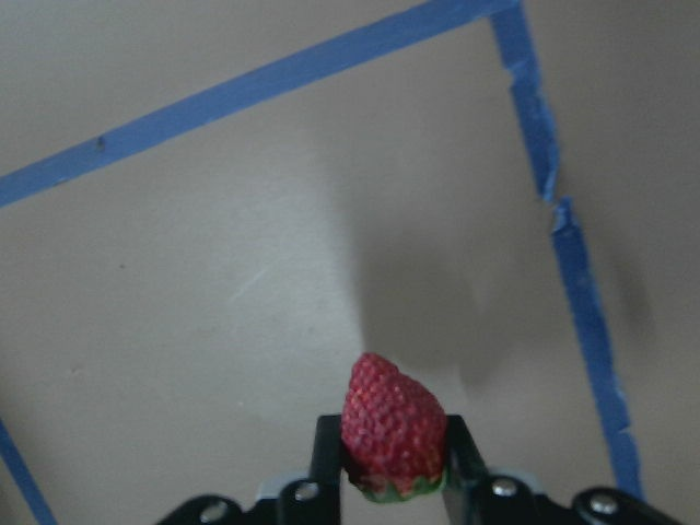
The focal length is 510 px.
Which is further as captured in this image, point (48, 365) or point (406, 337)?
point (48, 365)

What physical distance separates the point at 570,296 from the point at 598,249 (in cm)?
1.7

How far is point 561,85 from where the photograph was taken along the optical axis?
14.9cm

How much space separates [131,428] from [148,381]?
23 millimetres

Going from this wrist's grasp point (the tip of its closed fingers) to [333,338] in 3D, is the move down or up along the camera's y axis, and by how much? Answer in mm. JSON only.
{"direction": "up", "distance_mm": 32}

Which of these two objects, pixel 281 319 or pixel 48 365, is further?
pixel 48 365

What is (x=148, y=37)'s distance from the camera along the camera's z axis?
0.532ft

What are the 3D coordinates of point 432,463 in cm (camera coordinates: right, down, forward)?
(2.1, 5.2, 13.2)

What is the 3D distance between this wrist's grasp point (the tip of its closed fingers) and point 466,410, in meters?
0.03

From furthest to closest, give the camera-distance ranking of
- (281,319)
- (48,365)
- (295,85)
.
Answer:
(48,365)
(281,319)
(295,85)

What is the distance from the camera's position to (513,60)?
14.9 cm

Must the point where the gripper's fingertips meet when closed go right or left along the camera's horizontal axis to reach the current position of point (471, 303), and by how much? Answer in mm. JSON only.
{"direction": "right", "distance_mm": 28}

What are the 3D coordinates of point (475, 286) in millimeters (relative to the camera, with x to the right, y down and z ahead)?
(41, 7, 167)

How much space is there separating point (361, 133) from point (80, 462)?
176mm

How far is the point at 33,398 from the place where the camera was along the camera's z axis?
0.674 ft

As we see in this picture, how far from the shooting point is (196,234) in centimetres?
17.7

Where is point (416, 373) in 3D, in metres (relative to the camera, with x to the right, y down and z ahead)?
(0.023, 0.038, 0.178)

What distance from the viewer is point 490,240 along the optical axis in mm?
163

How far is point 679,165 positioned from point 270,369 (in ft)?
0.49

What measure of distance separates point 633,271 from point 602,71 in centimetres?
6.2

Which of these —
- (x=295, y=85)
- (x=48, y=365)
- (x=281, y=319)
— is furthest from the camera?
(x=48, y=365)

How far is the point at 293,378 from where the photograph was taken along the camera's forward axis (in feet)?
0.61

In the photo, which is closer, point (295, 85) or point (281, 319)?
point (295, 85)

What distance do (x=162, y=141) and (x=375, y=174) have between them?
0.07 meters

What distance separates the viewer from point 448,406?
0.589 feet

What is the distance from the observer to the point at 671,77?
0.14m

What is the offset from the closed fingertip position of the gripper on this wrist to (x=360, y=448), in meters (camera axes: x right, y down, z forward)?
(-0.010, -0.009, -0.028)
